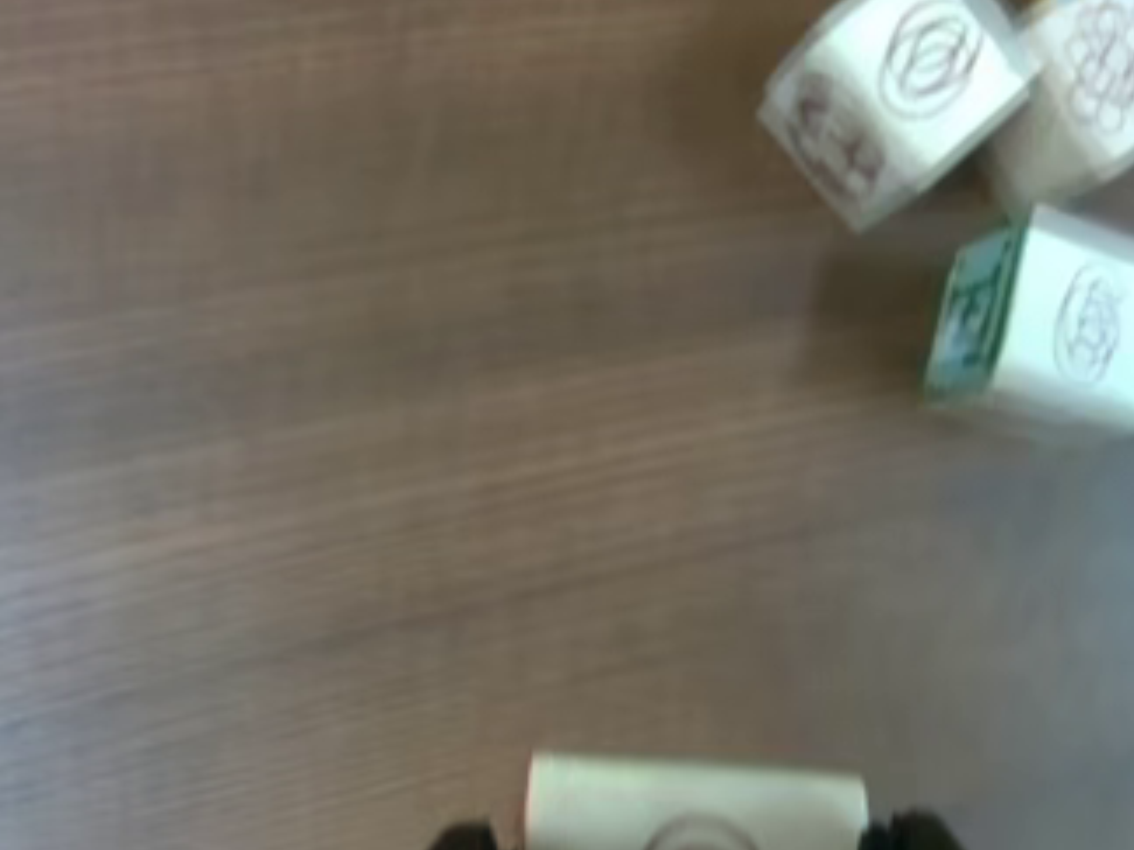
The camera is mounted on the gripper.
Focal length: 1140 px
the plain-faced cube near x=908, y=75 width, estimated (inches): 1.7
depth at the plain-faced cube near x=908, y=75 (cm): 18.7
